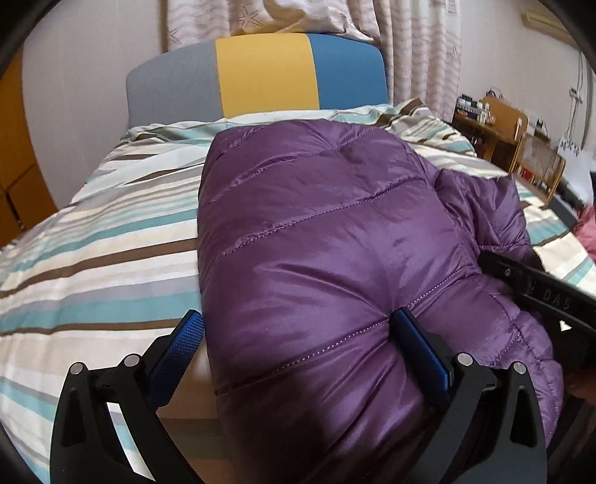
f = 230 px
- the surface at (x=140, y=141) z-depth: 56.0 cm.
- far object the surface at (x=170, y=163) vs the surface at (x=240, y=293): The surface at (x=170, y=163).
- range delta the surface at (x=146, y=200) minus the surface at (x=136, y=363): 20.6 cm.
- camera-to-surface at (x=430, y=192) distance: 14.7 cm.
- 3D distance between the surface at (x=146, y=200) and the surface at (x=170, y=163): 17.6 cm.
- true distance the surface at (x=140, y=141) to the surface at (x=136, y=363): 78.1 cm.
